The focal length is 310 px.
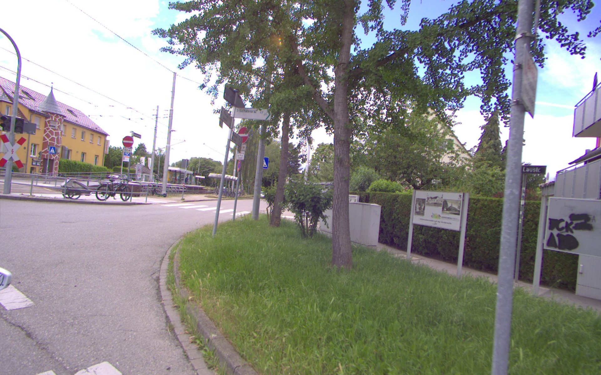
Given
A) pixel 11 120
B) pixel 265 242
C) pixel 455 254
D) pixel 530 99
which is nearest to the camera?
pixel 530 99

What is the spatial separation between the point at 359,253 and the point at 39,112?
46705mm

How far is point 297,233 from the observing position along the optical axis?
352 inches

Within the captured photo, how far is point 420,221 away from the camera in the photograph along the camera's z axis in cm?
706

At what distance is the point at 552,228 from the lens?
5065 mm

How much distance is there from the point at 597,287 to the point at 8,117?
4898 centimetres

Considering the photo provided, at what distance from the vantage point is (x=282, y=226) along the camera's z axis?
424 inches

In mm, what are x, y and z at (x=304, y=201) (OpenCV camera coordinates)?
(74, 136, 8019)

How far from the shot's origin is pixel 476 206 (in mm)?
8687

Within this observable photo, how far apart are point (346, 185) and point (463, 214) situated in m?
2.64

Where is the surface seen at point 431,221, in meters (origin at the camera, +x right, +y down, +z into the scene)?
(2.89, 0.55, 6.86)

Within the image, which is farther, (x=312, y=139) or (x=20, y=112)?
(x=20, y=112)

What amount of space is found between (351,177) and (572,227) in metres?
3.52

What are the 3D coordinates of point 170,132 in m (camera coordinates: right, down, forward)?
(-10.48, -4.85, 24.53)

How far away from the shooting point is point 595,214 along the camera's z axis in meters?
4.67

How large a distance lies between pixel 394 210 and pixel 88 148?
2238 inches

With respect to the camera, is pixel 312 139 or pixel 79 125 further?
pixel 79 125

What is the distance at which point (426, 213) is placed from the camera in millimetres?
6963

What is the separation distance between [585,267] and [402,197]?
524cm

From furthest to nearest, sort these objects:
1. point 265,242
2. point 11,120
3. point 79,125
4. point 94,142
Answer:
point 94,142, point 79,125, point 11,120, point 265,242

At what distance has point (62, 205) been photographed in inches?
484

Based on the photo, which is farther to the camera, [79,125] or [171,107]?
[79,125]

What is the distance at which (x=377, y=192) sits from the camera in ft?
45.5
